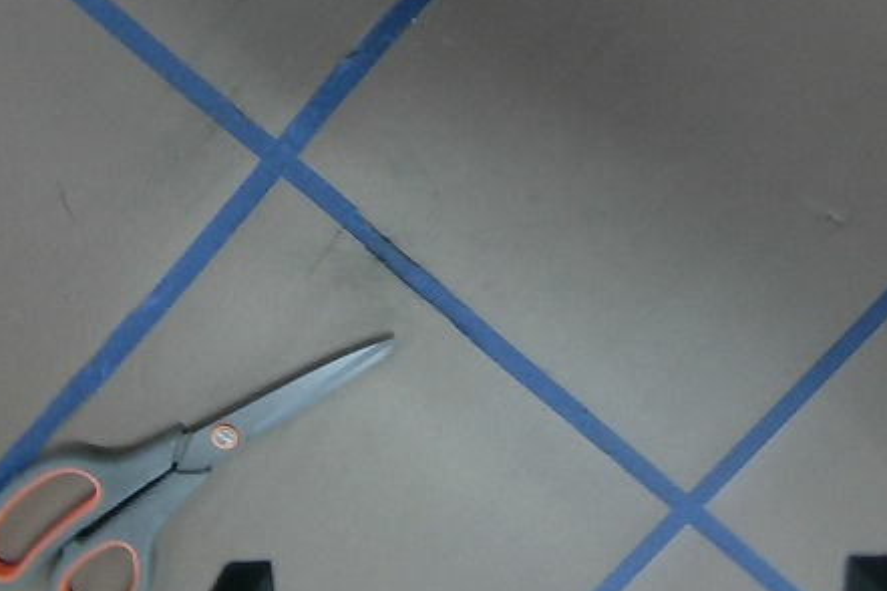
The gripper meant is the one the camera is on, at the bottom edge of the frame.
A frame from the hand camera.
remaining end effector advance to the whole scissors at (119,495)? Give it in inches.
Roughly 8.9 inches
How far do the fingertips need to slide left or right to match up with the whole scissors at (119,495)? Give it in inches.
Left 6.5 inches
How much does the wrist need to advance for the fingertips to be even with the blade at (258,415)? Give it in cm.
Roughly 23.4 centimeters
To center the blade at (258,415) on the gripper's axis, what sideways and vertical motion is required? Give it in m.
Left 0.107 meters; down 0.039 meters
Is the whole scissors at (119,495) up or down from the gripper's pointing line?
Down
